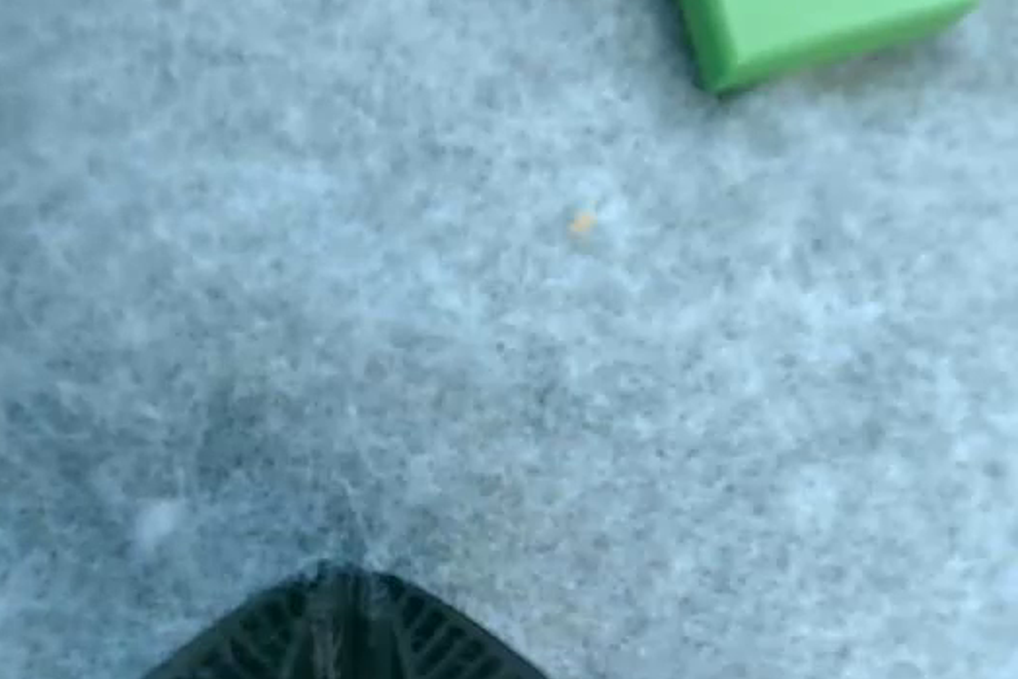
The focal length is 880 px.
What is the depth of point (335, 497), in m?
0.126
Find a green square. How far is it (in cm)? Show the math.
Position in the image: (769, 14)
Endpoints: (688, 21), (950, 21)
Span in pixels = 950 - 688 = 262 px
Actual span: about 3.8 cm
Depth = focal length * actual span / span in pixels = 880 * 3.8 / 262 = 12.8 cm
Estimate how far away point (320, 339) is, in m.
0.125
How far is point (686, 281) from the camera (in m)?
0.128
